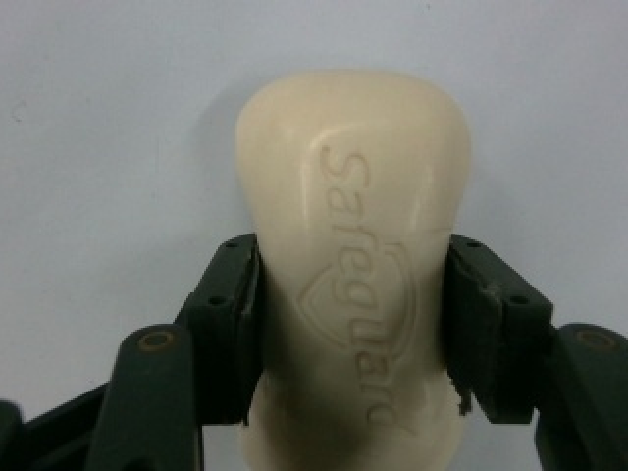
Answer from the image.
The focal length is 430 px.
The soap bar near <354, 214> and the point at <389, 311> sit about 0.8 inches from each other.
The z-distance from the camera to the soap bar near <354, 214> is 3.1 inches.
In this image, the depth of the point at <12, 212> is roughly 4.1 inches.
